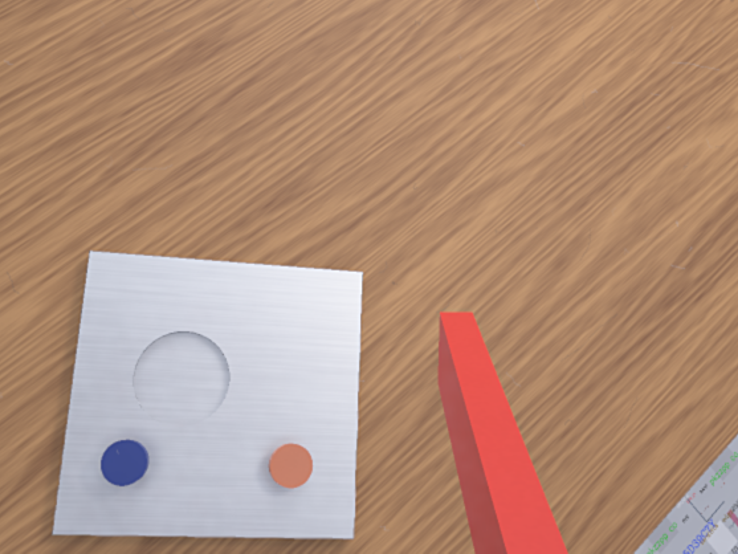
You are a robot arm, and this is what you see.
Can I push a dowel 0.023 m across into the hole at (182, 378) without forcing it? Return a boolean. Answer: true
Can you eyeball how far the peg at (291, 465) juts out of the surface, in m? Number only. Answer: 0.008
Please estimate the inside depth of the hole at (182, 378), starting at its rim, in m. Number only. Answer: 0.004
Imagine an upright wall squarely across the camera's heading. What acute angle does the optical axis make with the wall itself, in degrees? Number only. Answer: 17
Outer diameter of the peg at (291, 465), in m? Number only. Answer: 0.017
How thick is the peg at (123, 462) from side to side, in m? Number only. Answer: 0.017
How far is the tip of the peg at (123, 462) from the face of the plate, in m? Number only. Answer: 0.014
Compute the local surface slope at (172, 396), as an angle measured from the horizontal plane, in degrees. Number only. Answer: 0
